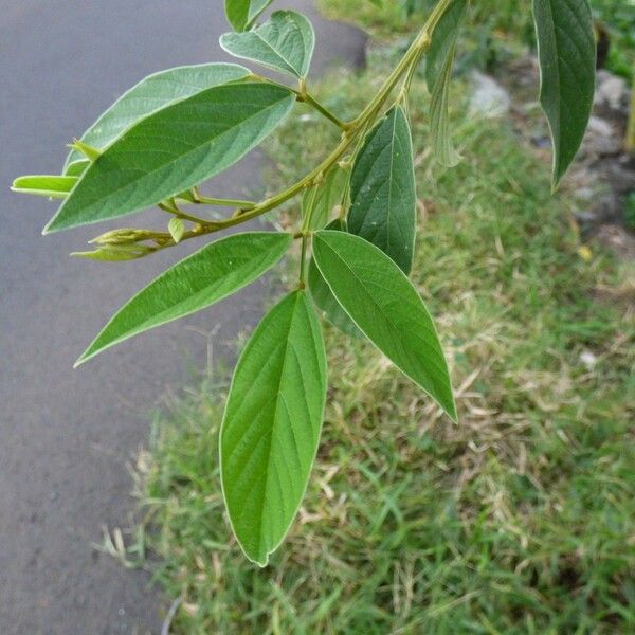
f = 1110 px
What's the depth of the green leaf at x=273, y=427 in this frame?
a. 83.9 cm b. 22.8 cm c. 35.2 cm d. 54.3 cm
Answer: c.
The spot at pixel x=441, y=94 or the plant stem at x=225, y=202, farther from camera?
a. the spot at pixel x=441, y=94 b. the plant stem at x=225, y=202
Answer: a.
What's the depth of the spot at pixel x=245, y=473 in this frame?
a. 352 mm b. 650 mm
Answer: a.
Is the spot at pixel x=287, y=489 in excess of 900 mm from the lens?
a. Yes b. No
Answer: b.
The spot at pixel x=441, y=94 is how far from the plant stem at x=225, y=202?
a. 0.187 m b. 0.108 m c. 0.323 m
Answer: b.
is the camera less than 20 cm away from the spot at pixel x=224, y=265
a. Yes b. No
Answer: b.
